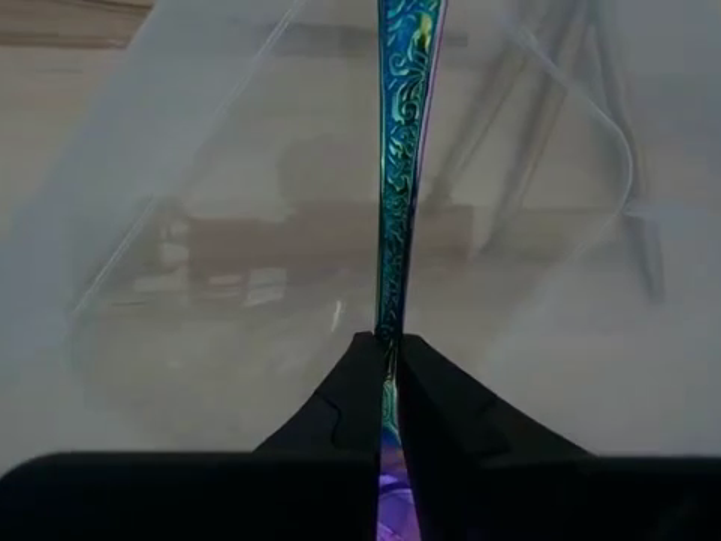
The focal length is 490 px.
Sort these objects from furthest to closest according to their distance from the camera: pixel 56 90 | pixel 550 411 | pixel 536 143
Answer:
pixel 550 411
pixel 536 143
pixel 56 90

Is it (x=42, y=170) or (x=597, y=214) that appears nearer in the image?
(x=42, y=170)

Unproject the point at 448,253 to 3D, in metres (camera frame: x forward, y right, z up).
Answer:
(0.164, 0.029, 0.006)

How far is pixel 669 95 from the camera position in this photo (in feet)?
0.540

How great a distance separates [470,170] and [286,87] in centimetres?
6.4

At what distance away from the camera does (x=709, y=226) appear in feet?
0.580

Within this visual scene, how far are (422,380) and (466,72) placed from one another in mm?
110

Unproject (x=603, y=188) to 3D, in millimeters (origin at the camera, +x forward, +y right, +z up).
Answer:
(168, 83, 28)

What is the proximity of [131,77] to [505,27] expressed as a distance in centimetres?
11.4

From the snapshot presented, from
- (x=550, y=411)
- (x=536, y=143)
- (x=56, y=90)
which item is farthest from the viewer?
(x=550, y=411)

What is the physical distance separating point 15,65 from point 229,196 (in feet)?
0.226

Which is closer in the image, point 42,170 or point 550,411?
point 42,170

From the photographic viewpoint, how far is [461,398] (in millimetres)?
73

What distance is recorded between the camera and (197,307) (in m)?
0.156

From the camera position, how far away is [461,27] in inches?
5.89

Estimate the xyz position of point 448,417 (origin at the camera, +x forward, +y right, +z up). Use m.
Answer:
(0.067, 0.012, -0.020)

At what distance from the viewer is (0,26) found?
0.435ft

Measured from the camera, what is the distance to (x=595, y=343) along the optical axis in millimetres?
179

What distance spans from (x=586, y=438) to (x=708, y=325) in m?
0.063

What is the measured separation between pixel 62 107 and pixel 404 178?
110 mm

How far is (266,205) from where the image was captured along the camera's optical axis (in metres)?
0.152

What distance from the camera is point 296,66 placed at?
14.5cm

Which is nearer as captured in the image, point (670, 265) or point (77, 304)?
point (77, 304)
